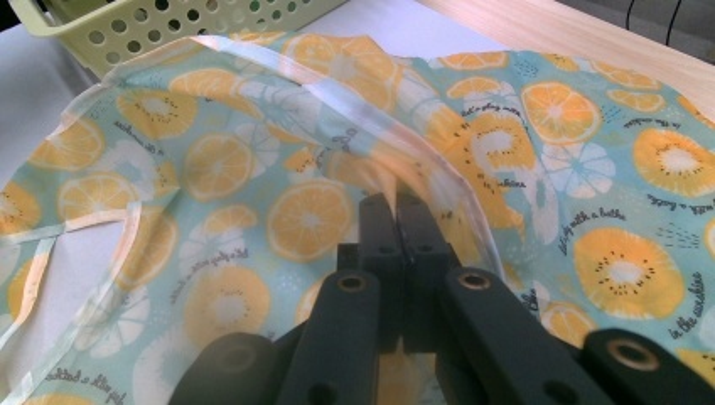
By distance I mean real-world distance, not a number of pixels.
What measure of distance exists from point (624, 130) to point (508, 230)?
0.354 ft

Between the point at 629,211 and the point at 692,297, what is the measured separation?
0.05 meters

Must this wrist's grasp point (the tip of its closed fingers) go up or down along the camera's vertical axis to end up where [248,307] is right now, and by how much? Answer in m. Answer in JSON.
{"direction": "down", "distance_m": 0.050}

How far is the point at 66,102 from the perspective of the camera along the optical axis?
1.000 ft

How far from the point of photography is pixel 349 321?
0.204ft

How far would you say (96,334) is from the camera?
192 mm

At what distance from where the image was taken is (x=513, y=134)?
0.21 m

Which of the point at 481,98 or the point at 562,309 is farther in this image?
the point at 481,98

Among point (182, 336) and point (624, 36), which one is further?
point (624, 36)

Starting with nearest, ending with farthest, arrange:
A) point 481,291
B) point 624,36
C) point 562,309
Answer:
1. point 481,291
2. point 562,309
3. point 624,36

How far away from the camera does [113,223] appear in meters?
0.23

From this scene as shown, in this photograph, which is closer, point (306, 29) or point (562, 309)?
point (562, 309)

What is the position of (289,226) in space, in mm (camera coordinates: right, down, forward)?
(-40, 15, 215)

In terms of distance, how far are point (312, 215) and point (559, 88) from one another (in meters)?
0.18

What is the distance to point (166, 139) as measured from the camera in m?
0.22

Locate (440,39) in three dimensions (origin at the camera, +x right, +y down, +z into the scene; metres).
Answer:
(0.067, -0.129, 0.290)

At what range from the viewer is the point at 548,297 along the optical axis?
18.0 centimetres

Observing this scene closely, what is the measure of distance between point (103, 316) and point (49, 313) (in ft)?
0.12

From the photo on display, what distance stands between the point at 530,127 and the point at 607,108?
0.166 feet

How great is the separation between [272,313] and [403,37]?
233mm

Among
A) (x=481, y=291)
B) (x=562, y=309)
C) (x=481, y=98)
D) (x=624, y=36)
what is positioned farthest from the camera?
(x=624, y=36)

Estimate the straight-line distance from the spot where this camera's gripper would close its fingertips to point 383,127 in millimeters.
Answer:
38

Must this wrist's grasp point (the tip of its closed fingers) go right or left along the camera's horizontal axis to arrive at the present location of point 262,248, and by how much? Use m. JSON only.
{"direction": "left", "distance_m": 0.064}

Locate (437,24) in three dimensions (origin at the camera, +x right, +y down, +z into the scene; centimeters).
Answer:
(6.6, -14.6, 30.0)

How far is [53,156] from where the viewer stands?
21.8 cm

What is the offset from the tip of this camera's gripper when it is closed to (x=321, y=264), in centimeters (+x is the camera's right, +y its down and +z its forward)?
(-2.8, 2.8, 9.0)

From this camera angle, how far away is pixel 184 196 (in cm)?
23.5
